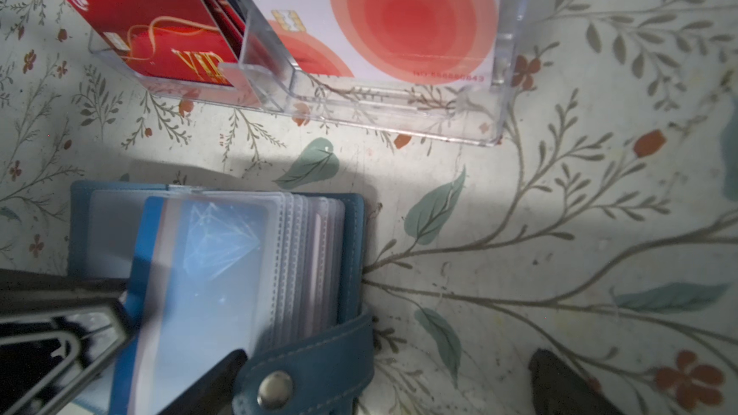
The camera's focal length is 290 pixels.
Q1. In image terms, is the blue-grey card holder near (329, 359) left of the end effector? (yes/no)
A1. yes

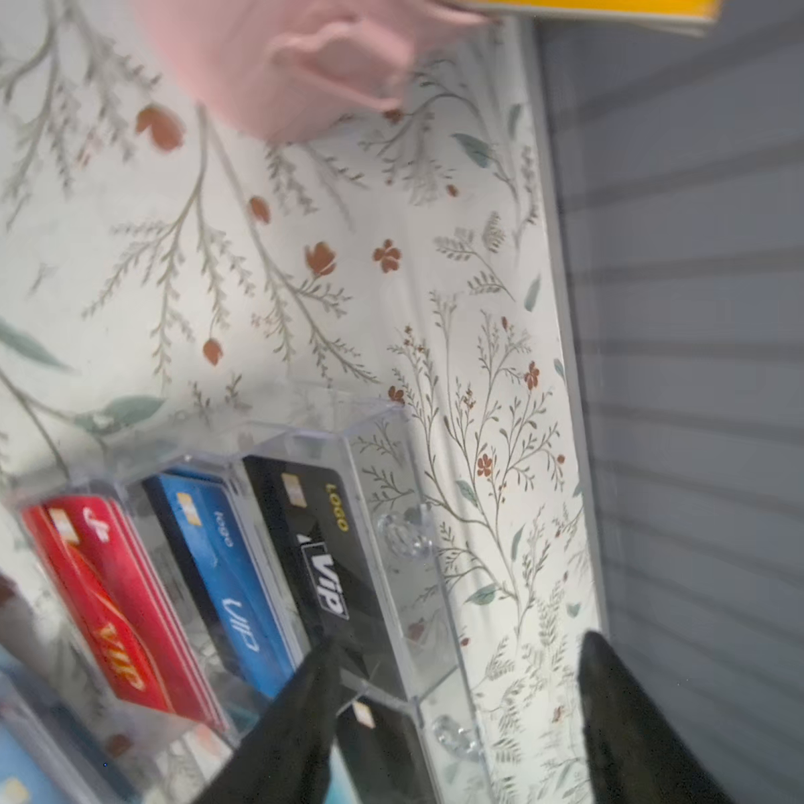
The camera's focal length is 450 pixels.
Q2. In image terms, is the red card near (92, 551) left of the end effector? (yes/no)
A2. yes

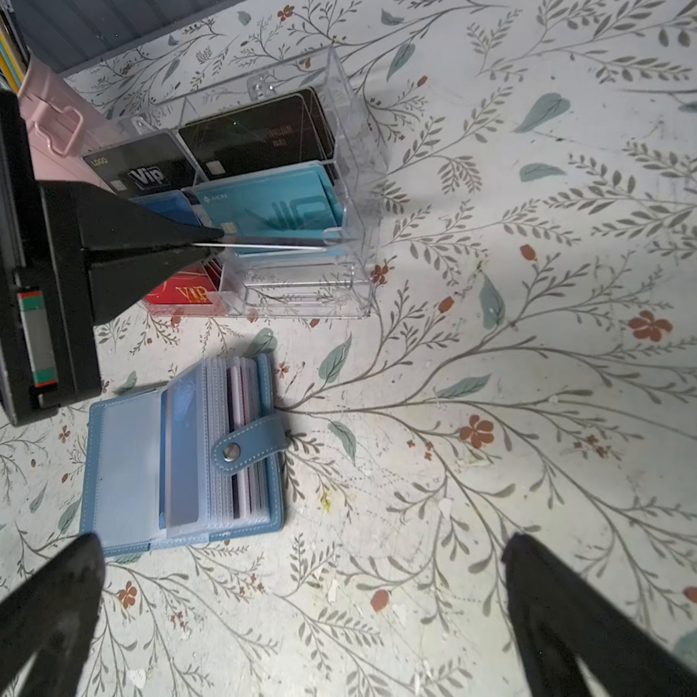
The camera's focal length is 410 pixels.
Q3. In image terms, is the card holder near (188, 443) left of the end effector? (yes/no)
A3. yes

